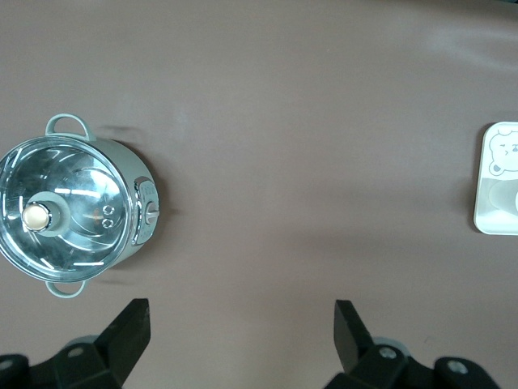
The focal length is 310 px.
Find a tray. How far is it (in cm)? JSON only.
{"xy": [495, 182], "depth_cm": 61.7}
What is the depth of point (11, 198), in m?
0.51
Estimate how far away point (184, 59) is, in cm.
60.3
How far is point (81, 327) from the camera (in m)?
0.67
